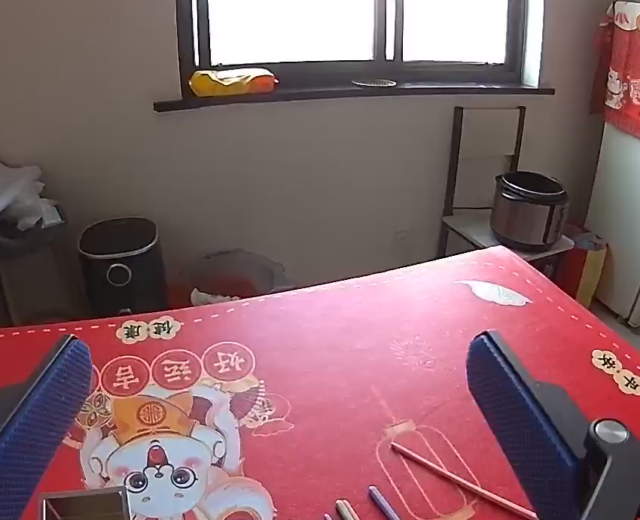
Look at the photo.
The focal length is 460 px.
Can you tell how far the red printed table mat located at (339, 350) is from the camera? 0.659 m
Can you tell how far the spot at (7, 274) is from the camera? 1.080 m
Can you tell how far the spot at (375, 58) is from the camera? 1.506 m
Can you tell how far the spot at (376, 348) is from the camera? 0.662 m
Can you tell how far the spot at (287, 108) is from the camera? 1.338 m
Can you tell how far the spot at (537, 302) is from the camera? 0.750 m
